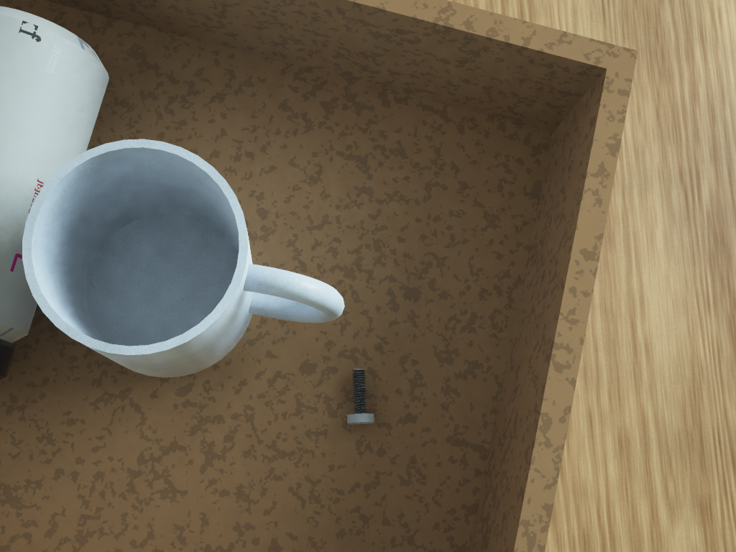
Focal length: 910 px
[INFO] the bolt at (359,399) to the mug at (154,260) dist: 0.106 meters.
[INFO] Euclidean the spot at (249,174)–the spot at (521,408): 0.158 meters.
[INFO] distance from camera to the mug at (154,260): 0.390 meters.
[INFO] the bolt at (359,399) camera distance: 0.383 meters.
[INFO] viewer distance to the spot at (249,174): 0.405 meters.
